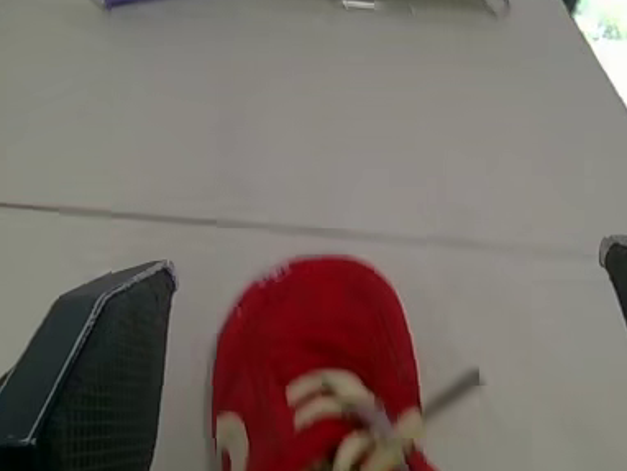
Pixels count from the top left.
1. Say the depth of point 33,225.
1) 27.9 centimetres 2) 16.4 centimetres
1) 27.9 centimetres
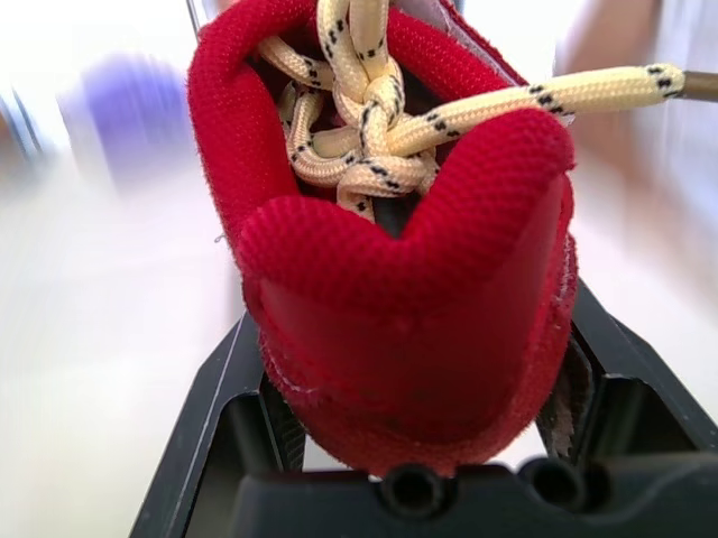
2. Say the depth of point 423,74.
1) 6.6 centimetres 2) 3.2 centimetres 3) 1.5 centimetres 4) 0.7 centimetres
1) 6.6 centimetres
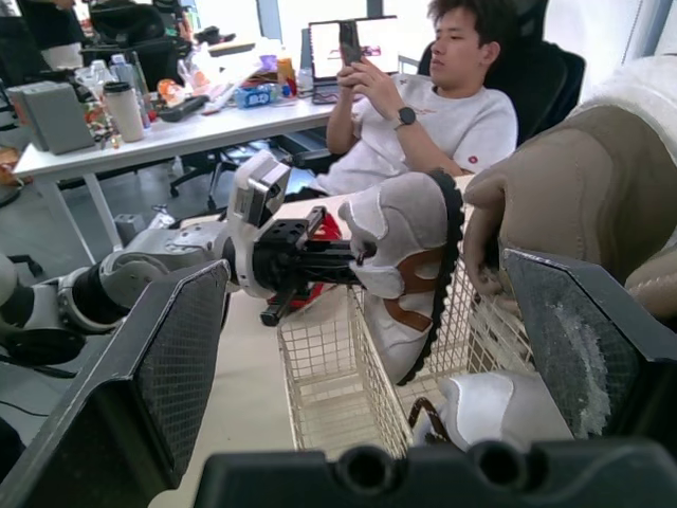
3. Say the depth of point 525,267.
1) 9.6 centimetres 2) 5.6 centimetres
1) 9.6 centimetres
